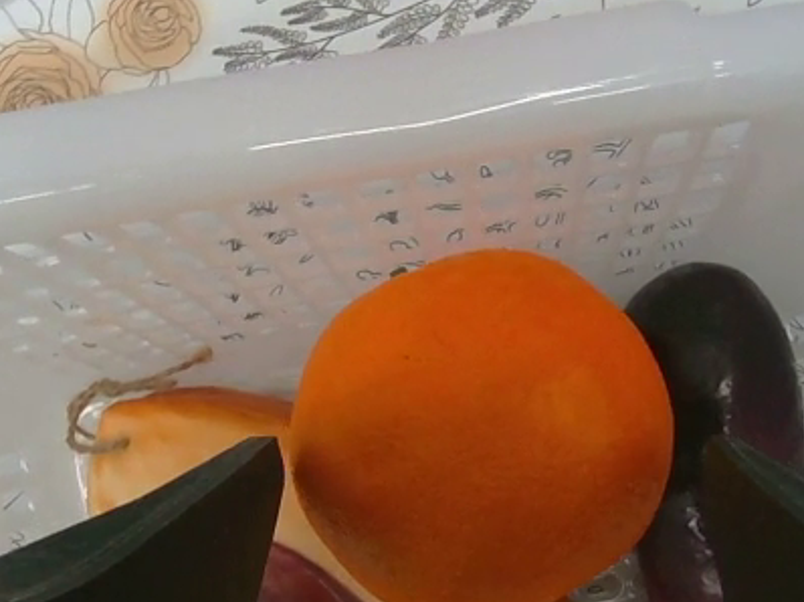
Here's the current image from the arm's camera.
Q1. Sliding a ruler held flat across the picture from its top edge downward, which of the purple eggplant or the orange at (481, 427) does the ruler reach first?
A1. the purple eggplant

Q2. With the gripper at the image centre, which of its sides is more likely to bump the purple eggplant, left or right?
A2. right

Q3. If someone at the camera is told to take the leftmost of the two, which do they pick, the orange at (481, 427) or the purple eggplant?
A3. the orange

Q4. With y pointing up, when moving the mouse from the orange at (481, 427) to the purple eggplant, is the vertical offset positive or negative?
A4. positive

